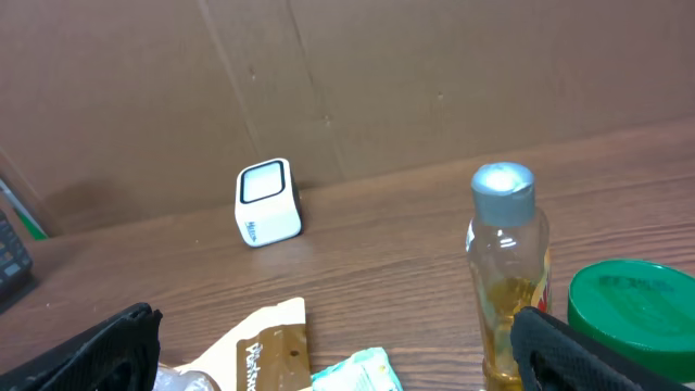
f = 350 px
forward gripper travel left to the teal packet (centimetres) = 11
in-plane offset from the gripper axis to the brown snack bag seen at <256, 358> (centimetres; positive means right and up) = (-7, -17)
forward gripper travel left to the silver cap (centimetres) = 9
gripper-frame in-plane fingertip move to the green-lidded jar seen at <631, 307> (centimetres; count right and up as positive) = (15, -6)
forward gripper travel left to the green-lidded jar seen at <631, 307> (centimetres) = 7
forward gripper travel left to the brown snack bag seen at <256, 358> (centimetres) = 13
